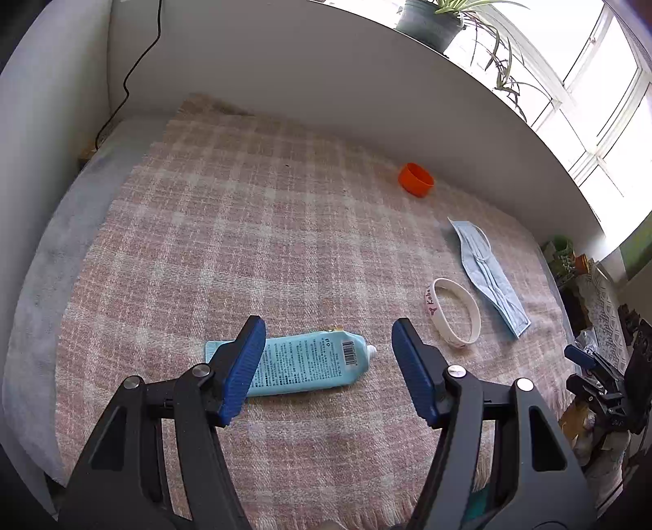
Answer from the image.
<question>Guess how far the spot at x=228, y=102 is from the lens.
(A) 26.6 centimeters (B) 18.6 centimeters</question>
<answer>A</answer>
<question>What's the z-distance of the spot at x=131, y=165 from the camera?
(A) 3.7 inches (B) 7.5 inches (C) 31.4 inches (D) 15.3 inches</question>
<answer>B</answer>
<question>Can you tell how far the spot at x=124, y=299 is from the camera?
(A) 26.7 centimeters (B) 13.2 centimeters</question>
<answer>B</answer>
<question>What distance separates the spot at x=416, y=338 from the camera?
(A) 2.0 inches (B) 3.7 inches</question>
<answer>B</answer>
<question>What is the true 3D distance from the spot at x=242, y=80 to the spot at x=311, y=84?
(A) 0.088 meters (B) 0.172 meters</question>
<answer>A</answer>
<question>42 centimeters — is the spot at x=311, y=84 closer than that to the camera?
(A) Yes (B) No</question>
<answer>A</answer>
